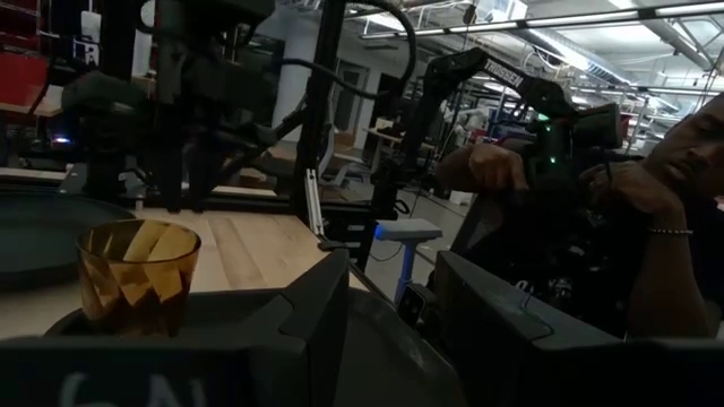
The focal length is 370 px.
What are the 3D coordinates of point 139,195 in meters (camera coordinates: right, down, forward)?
(-0.411, -0.022, 0.663)

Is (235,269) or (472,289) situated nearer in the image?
(472,289)

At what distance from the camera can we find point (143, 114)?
11.74 inches

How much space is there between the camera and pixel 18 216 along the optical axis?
0.528 meters

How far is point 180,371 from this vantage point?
0.034 metres

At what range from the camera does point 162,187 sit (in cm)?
31.9

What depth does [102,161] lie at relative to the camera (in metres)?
0.620

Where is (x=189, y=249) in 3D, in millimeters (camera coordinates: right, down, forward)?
(-162, 39, 337)

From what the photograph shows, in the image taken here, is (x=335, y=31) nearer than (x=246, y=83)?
No

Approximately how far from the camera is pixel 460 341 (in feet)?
0.284

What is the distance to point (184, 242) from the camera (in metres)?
0.338

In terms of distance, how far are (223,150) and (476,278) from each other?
0.309 meters

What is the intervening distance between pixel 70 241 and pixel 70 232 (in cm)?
3.1

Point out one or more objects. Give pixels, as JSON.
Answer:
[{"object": "person", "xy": [634, 192]}]

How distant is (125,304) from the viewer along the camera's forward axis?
0.936ft

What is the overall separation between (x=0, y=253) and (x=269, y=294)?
1.073ft

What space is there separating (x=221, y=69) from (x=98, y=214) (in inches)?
16.96
